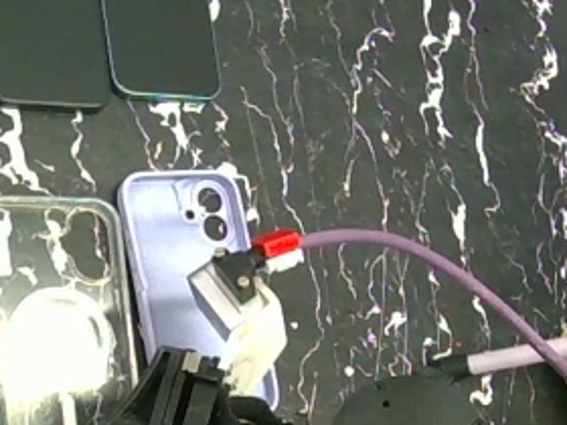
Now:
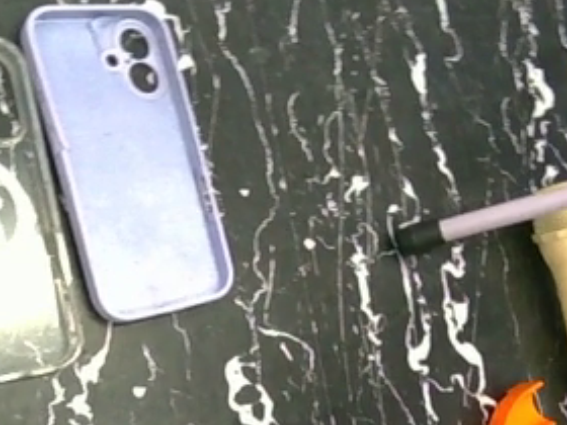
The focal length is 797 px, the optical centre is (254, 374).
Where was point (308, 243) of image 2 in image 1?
[348, 371]
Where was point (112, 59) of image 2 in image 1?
[190, 213]
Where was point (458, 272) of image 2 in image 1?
[486, 399]
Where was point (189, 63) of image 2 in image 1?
[254, 215]
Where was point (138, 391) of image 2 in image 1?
out of view
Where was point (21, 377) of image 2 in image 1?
out of view
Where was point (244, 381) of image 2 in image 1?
out of view
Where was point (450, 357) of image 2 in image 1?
out of view
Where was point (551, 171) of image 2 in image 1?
out of view
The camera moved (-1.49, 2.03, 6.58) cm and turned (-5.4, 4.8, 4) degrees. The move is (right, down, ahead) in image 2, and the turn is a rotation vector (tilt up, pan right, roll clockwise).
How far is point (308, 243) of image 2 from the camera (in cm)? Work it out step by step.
In image 1: (348, 371)
Lens distortion: small
With the camera's turn undone = (348, 371) rotated by (5.4, -4.8, -4) degrees = (278, 292)
Shift in y = 292 - 243 = 49 px
Pixels from centre = 292 - 374 = -82 px
Depth = (focal length * move down - pixels from centre * move ahead) / shift = (797 * 2.03 - (-82) * 6.58) / 49 = (1617.91 - (-539.56)) / 49 = 2157.47 / 49 = 44.0 cm
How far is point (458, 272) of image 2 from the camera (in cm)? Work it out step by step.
In image 1: (486, 399)
Lens distortion: small
With the camera's turn undone = (486, 399) rotated by (5.4, -4.8, -4) degrees = (414, 310)
Shift in x = 414 - 458 = -44 px
Pixels from centre = 414 - 254 = 160 px
Depth = (focal length * move right - pixels from centre * move ahead) / shift = (797 * (-1.49) - 160 * 6.58) / (-44) = (-1187.53 - 1052.8) / (-44) = -2240.33 / (-44) = 50.9 cm
